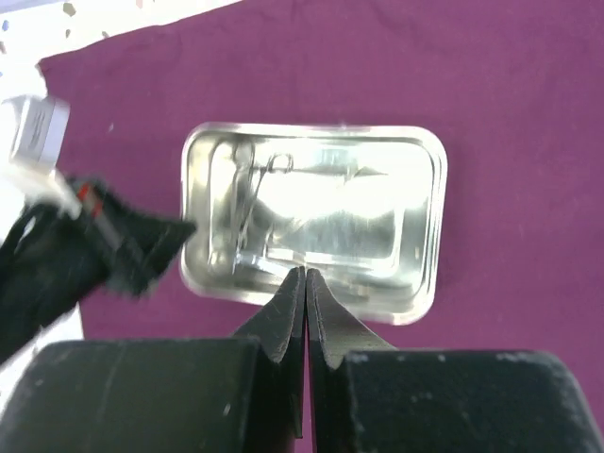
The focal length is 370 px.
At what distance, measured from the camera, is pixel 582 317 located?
32.0 centimetres

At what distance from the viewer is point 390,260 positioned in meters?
0.355

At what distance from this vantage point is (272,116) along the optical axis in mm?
367

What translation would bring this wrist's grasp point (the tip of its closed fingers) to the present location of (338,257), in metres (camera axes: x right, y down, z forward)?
(0.030, 0.006, 0.217)

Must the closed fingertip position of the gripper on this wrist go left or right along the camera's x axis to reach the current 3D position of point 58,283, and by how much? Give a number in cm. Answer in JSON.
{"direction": "left", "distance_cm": 16.1}

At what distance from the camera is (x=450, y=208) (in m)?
0.337

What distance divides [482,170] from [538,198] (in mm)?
52

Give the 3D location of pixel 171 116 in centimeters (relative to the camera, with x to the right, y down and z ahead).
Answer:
(-14.7, -12.3, 39.4)

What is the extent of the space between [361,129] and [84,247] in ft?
0.816

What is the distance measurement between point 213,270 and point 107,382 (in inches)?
14.77

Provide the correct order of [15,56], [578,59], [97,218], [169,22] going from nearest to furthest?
[97,218] < [578,59] < [169,22] < [15,56]

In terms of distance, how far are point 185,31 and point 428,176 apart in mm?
287

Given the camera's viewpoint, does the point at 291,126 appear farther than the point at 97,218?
Yes

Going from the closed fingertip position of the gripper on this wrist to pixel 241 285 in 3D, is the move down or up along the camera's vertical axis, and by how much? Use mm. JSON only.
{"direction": "down", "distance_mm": 37}

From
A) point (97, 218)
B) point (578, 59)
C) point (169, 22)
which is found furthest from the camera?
point (169, 22)

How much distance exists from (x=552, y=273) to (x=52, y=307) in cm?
38.8

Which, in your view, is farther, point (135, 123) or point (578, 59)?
point (135, 123)

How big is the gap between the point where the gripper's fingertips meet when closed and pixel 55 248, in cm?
18.9

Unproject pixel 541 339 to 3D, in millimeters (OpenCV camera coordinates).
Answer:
(208, 96, 330)

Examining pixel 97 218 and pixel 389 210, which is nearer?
pixel 97 218

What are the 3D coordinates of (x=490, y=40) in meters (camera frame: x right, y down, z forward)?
(0.154, -0.164, 0.314)

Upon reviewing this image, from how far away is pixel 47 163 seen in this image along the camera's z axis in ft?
0.736

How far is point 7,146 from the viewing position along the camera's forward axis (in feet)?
0.684

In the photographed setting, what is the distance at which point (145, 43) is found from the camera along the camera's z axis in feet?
1.284

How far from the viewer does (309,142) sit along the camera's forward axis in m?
0.362

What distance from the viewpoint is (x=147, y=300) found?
1.401ft
